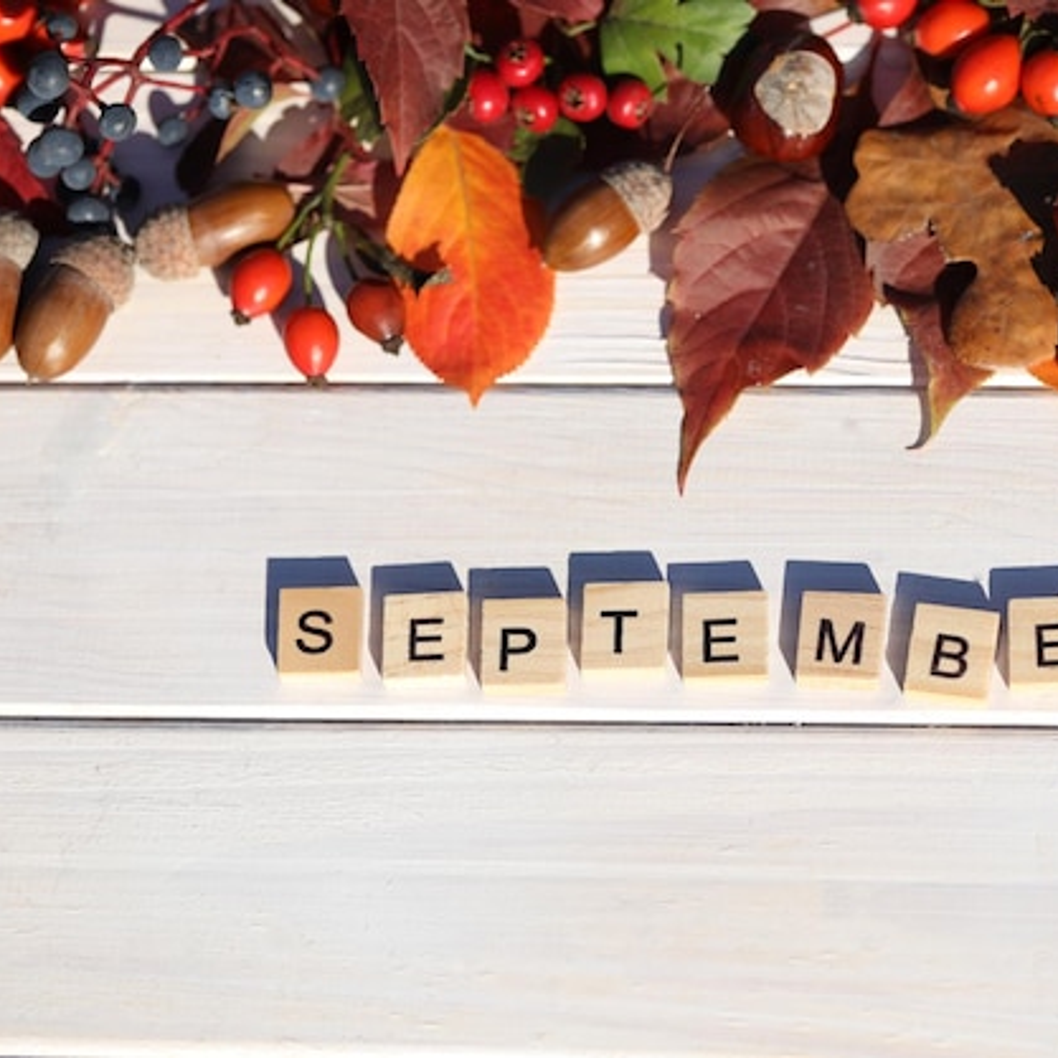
1. What distance is there between the word september at <709, 630> and the orange leaf at <470, 262> (inches)? A rough figure will do. Just the number.
3
2. What distance is there between the autumn leaf at <757, 290> and the wooden letter tile at <518, 630> (inches)? A rough figure will do. Just the number.
3
3. Give me the longest visible dimension of the autumn leaf at <757, 290>. (in inches) A rough figure will do. Just the number.
3
4. Let me know the length of the orange leaf at <470, 262>. (in inches) A rough figure will do. Just the number.
2
